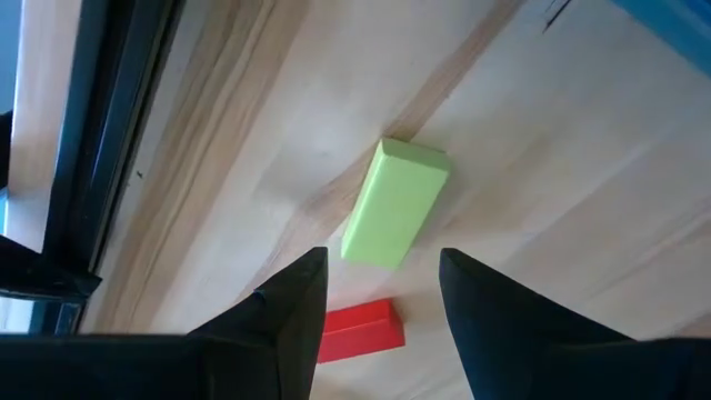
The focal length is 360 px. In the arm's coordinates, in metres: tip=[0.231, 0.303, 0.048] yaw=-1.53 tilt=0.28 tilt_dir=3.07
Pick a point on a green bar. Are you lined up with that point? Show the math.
Green bar: pixel (393, 203)
Where the gripper would land: (386, 184)
Gap right in the picture ~ 0.004 m
Gap up in the picture ~ -0.010 m
Picture right, in the arm's axes = (cos(yaw), sin(yaw)) = (cos(-1.53), sin(-1.53)) = (0.041, -0.999)
Picture up, in the arm's axes = (-sin(yaw), cos(yaw)) = (0.999, 0.041)
Move = gap right * picture right + gap up * picture up = 0.004 * (0.041, -0.999) + (-0.010) * (0.999, 0.041) = (-0.010, -0.004) m
Goal = tip + move = (0.231, 0.303) + (-0.010, -0.004) = (0.221, 0.299) m
Distance to move = sqrt((-0.010)**2 + (-0.004)**2) = 0.011 m
Lined up (within 0.02 m)? 0.011 < 0.02, so yes
